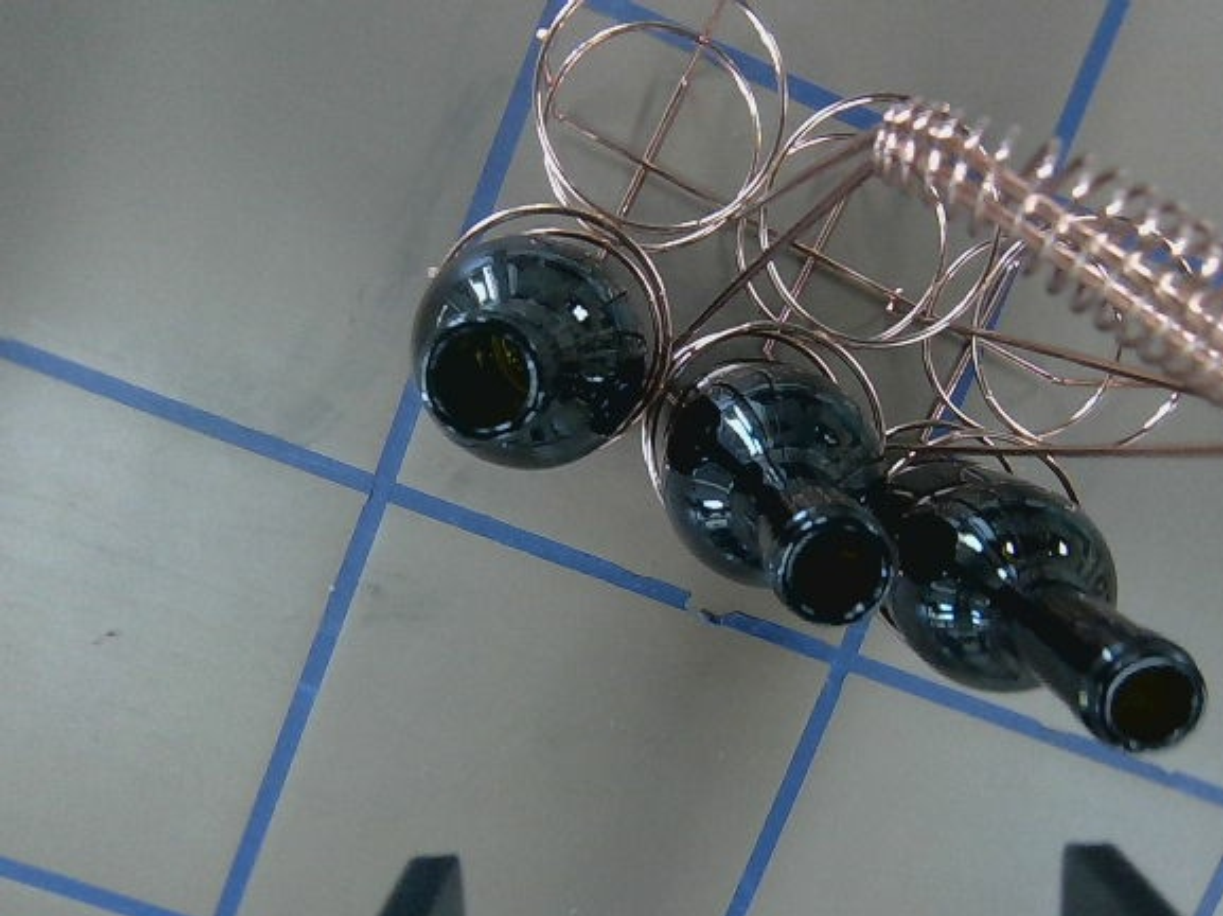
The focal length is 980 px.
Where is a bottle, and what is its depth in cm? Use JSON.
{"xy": [1001, 599], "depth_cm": 29.3}
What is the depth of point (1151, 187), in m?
0.461
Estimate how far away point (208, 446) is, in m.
0.447
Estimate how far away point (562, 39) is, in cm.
43.2
